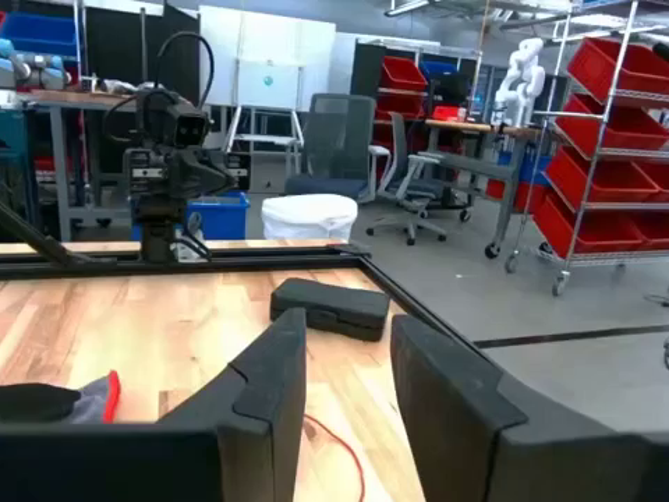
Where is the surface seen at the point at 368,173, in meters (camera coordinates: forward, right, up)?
(3.085, 0.226, 0.525)

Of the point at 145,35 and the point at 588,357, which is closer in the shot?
the point at 588,357

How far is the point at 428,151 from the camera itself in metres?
3.88

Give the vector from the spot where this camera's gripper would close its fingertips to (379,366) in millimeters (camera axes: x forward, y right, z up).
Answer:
(430, 49, -118)

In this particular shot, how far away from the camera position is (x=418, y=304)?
67.4 centimetres

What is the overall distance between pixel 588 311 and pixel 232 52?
10.821 feet

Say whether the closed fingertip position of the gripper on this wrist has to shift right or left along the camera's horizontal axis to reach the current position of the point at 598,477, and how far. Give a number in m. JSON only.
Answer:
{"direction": "right", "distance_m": 0.021}

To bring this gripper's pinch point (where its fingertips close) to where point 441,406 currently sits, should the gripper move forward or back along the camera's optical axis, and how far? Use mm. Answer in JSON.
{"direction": "back", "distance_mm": 33}

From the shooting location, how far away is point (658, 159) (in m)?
3.02

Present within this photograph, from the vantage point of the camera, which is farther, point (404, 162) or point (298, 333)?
point (404, 162)

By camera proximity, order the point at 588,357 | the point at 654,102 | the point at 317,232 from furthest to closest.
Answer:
the point at 654,102
the point at 588,357
the point at 317,232

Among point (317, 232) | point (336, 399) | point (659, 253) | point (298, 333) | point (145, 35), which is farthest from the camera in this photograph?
point (659, 253)

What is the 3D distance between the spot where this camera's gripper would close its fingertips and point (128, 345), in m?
0.49

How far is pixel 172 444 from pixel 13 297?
71.5cm

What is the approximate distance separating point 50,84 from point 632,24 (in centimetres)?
311.4

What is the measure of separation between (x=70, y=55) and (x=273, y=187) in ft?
6.45

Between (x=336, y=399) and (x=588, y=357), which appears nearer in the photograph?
(x=336, y=399)

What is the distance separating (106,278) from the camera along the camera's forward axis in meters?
0.69

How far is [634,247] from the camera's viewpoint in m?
3.08

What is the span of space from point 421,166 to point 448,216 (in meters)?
0.87

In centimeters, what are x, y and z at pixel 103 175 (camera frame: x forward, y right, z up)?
(279.4, -148.0, 48.7)

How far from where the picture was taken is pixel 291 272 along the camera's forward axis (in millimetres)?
795

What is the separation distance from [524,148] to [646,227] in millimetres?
958

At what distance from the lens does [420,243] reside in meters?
3.75

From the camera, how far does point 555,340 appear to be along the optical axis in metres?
2.32

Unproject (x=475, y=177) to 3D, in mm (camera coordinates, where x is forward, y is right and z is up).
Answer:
(4151, 1271, 662)

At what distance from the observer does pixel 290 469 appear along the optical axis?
8.1 cm
